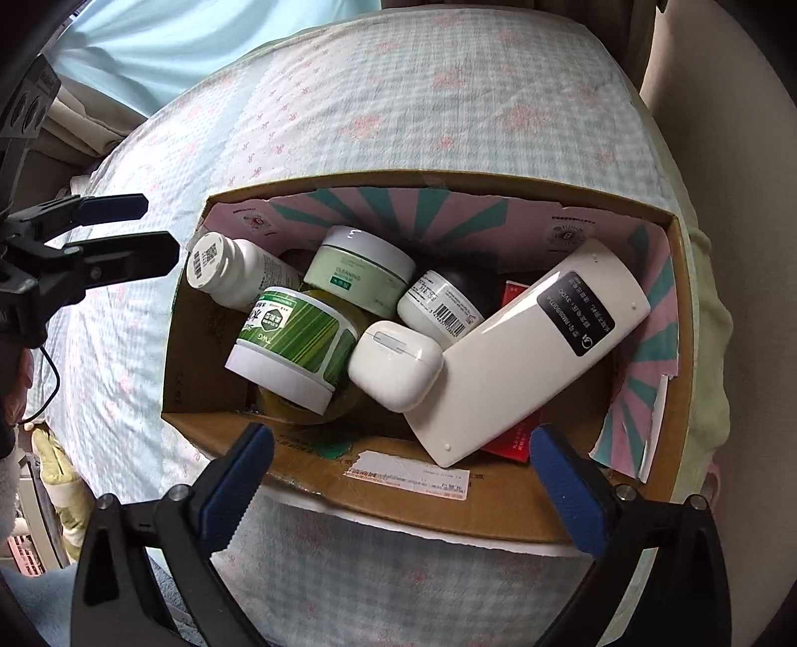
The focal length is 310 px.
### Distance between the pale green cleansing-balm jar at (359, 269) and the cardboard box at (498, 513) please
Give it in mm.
152mm.

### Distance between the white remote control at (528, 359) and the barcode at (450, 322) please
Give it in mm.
49mm.

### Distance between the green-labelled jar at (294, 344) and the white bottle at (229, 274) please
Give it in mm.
69mm.

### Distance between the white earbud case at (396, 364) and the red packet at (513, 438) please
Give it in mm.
81mm.

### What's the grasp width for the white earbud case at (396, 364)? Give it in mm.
49mm.

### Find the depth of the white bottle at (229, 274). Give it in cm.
16.7cm.

